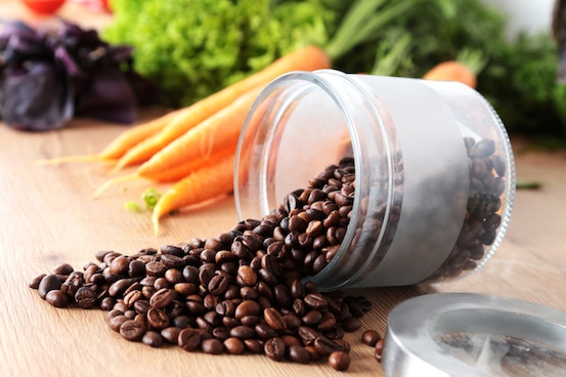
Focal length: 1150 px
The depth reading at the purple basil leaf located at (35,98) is 823 mm.
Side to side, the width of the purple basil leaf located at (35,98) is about 50 mm.
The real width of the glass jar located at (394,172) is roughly 107 mm.
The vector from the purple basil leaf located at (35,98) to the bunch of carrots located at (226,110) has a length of 166 mm.
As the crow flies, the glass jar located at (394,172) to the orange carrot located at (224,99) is 247 mm.
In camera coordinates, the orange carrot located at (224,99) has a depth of 772 mm.
